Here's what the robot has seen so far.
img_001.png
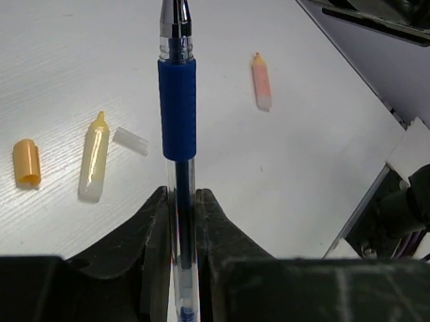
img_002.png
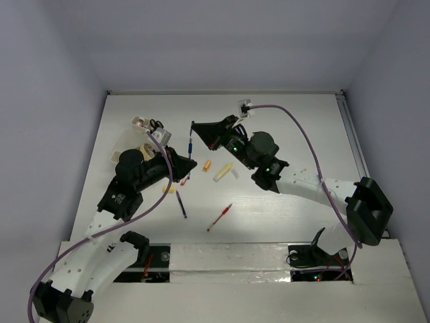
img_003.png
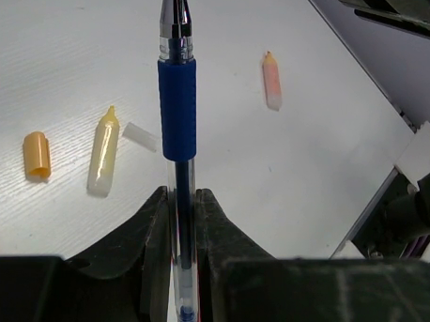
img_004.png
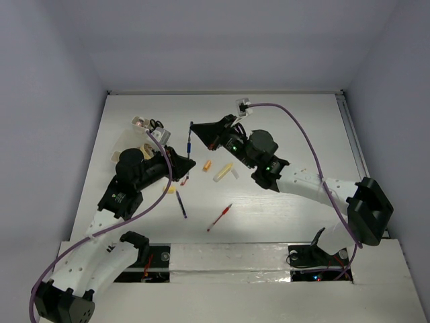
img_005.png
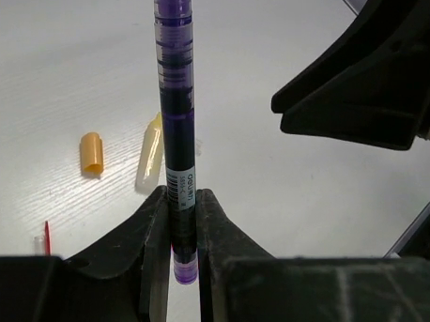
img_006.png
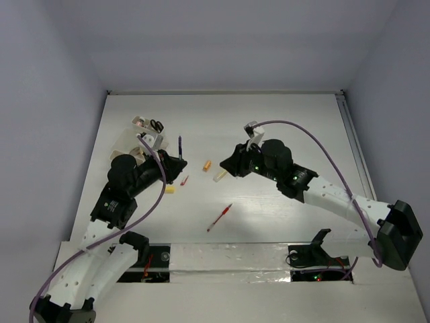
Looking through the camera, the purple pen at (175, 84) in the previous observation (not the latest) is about 9.9 centimeters away.
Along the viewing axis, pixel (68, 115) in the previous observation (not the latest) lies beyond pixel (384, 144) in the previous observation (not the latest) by 16.9 centimeters.
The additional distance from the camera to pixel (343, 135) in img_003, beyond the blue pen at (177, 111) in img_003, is 51.3 centimeters.
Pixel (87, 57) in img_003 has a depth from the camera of 43.0 centimeters.
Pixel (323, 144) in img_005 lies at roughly 54.7 centimeters from the camera.
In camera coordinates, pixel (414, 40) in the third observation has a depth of 70.2 centimeters.
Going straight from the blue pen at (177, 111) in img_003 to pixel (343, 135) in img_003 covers 56.0 centimeters.
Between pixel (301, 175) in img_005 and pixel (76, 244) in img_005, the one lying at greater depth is pixel (301, 175) in img_005.
